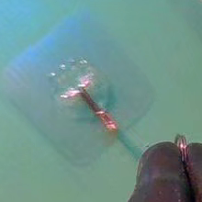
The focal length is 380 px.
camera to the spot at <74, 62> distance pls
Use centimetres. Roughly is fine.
20 cm.
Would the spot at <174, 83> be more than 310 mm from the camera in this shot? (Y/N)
N.
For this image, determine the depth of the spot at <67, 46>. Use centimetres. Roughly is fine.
19 cm.
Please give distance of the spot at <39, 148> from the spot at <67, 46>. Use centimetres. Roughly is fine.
5 cm.
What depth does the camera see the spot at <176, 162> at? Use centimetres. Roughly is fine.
8 cm.
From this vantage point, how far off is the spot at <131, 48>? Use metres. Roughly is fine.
0.20 m.
